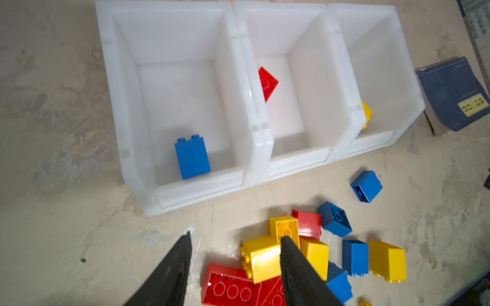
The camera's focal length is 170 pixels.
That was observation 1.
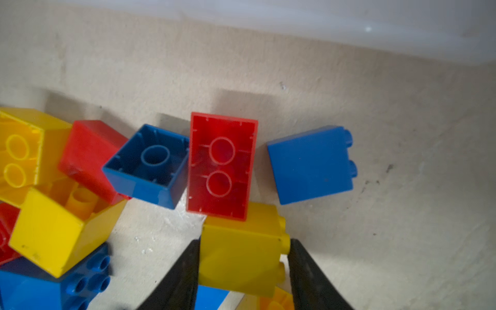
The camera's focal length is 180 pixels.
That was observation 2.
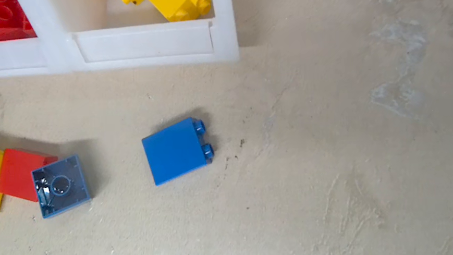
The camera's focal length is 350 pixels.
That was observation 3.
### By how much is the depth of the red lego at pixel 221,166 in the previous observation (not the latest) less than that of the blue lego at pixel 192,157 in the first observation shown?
10.1 centimeters

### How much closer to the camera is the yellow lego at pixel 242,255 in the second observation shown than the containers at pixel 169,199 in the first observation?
8.9 centimeters

